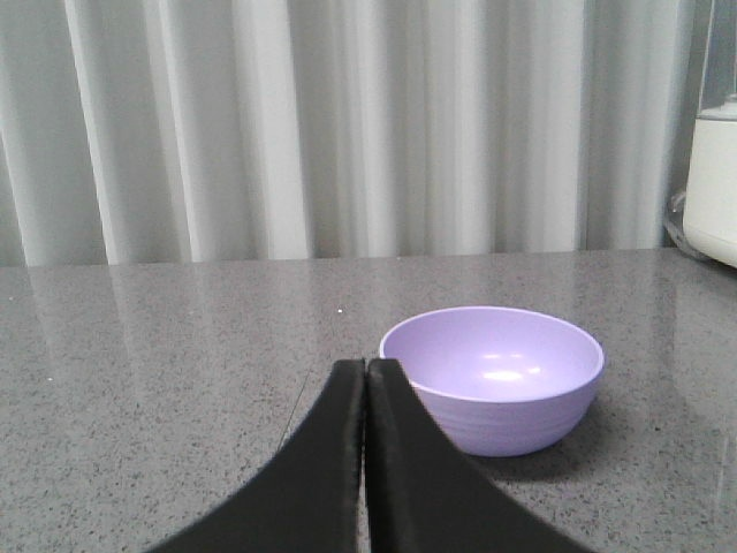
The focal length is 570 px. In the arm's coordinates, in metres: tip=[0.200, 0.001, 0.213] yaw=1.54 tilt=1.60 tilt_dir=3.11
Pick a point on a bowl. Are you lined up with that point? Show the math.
Bowl: pixel (493, 376)
Going straight down, the gripper lands: below the image
Error right in the image ~ 0.080 m
Error up in the image ~ 0.240 m
Image right, in the arm's axes = (cos(yaw), sin(yaw)) = (cos(1.54), sin(1.54)) = (0.031, 1.000)
Image up, in the arm's axes = (-sin(yaw), cos(yaw)) = (-1.000, 0.031)
Move = error right * image right + error up * image up = 0.080 * (0.031, 1.000) + 0.240 * (-1.000, 0.031) = (-0.238, 0.087) m
Target = tip + move = (0.200, 0.001) + (-0.238, 0.087) = (-0.038, 0.088) m
Length of the move = sqrt((-0.238)**2 + 0.087**2) = 0.253 m
Lined up (within 0.02 m)? 0.253 >= 0.02, so no
